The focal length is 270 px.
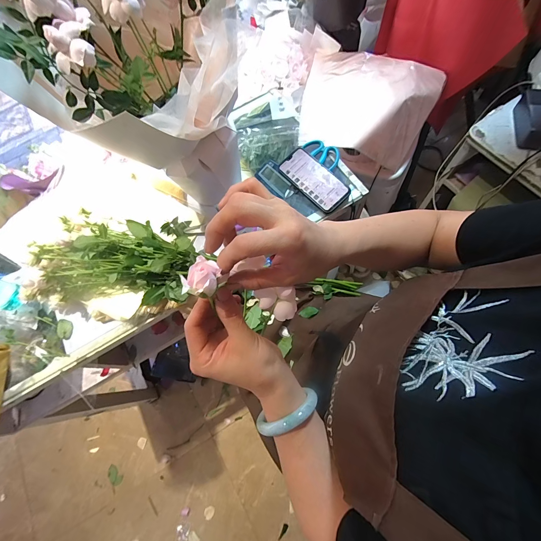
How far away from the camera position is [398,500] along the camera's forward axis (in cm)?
18.1

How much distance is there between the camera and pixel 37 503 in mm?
1193

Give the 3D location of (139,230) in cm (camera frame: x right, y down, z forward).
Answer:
(-25.0, -7.6, 52.2)

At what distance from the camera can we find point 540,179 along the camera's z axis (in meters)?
0.619

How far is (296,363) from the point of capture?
0.561 m

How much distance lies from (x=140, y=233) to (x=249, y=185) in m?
0.360

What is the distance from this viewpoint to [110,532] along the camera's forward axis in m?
1.089

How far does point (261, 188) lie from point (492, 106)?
85.1 cm

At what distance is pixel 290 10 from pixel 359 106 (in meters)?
0.888

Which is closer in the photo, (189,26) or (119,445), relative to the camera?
(189,26)

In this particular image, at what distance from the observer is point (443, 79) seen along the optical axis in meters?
0.763

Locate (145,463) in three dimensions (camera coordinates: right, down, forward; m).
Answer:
(-0.531, 0.821, 1.166)

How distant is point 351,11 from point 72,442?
2.118m

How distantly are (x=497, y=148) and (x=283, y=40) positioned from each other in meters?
0.816

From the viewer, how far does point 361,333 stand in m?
0.316

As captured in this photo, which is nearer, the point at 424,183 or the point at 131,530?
the point at 131,530

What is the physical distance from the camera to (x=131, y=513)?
3.632 feet

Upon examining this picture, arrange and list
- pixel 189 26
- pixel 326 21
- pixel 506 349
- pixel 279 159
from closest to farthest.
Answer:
pixel 506 349 → pixel 189 26 → pixel 279 159 → pixel 326 21

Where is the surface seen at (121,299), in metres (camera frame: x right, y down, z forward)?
(-0.287, 0.057, 0.528)

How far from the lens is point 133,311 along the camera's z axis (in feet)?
1.685

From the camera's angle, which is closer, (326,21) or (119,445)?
(326,21)

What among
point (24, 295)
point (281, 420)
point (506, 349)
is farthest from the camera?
point (24, 295)

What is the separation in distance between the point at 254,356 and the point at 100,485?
141.2 cm
